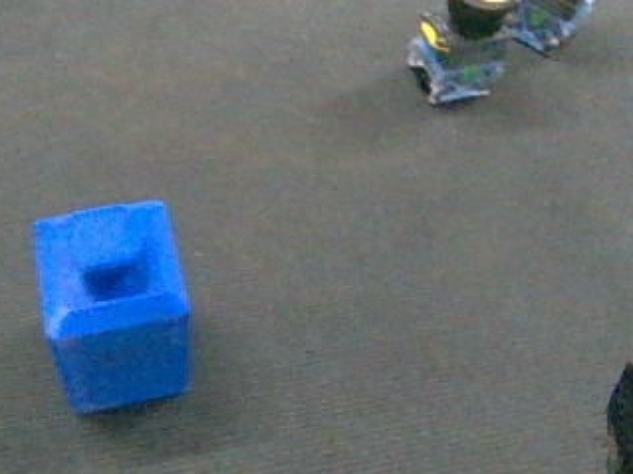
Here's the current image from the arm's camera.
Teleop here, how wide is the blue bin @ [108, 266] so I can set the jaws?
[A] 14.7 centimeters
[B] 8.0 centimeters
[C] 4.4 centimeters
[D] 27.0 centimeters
C
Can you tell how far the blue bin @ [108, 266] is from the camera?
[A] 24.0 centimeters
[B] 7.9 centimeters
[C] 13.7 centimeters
A
